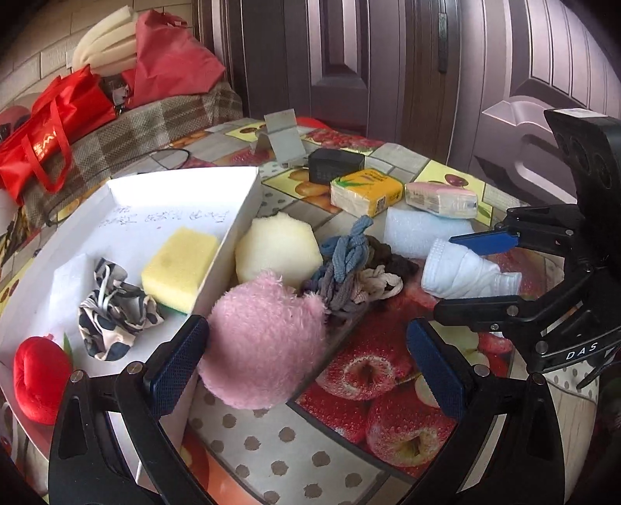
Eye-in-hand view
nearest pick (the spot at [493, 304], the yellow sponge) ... the spot at [493, 304]
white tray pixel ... [241, 218]
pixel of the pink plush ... [264, 342]
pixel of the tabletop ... [392, 392]
